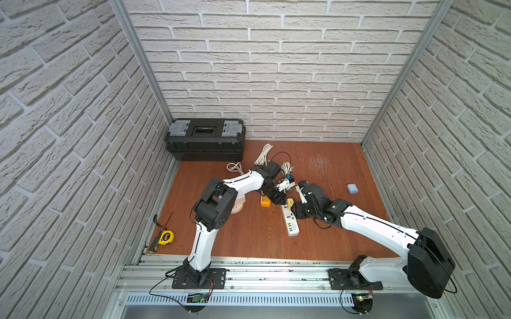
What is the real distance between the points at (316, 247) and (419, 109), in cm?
74.8
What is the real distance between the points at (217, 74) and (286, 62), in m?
0.33
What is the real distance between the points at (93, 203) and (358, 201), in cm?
109.7
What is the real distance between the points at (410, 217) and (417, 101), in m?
0.52
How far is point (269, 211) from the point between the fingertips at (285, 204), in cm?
8.6
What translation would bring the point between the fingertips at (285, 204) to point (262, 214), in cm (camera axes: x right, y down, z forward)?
-10.9, 4.8, 0.5
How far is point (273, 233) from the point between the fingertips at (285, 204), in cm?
14.2
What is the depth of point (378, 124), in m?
1.11
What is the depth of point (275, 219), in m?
0.92
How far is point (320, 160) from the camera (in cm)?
114.2
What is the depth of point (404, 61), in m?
0.88
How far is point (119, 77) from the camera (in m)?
0.73
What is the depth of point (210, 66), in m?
0.90
